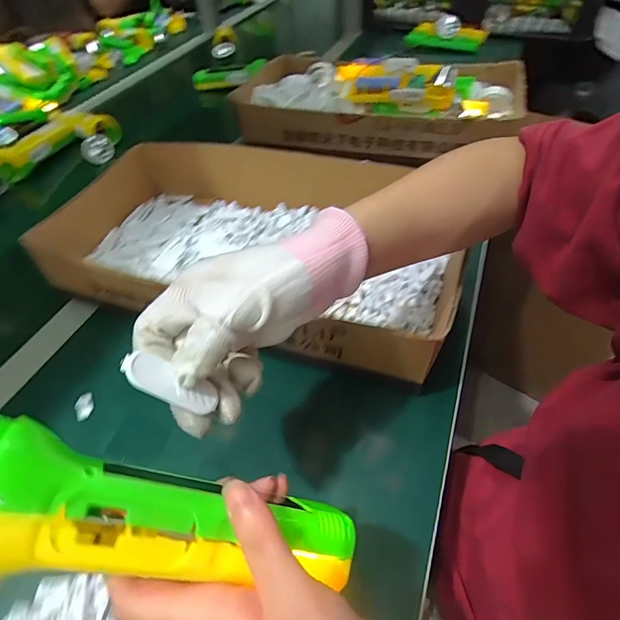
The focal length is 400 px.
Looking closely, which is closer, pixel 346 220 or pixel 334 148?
pixel 346 220

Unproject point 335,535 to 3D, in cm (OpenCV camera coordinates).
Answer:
(1.2, 10.4, 18.4)

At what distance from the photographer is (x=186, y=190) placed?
546mm

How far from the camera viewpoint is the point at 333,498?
1.003 ft

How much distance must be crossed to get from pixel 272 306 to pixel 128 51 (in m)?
1.220

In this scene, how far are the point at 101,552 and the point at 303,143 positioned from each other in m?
0.591

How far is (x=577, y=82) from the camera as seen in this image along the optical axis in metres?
1.367

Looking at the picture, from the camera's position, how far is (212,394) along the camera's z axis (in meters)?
0.206

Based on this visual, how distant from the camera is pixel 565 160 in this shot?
10.07 inches

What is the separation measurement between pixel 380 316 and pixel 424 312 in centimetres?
4.2

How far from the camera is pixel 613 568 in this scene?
0.653 ft

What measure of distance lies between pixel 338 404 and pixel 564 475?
17.5 cm

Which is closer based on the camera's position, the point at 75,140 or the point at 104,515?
the point at 104,515

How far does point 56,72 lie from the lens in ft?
3.060

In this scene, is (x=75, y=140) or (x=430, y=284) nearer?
(x=430, y=284)

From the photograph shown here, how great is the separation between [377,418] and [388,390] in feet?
0.093

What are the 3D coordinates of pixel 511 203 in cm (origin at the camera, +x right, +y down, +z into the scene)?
(14.4, -7.6, 28.5)

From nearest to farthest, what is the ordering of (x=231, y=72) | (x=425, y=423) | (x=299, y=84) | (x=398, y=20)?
(x=425, y=423), (x=299, y=84), (x=231, y=72), (x=398, y=20)

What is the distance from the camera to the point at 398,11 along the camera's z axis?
1083 millimetres

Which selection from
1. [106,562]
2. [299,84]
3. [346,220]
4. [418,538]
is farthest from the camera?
[299,84]

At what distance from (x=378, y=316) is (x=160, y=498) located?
267 mm

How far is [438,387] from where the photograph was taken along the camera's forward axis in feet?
1.193

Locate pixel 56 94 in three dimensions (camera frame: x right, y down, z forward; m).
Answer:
(-0.581, -0.495, 0.914)
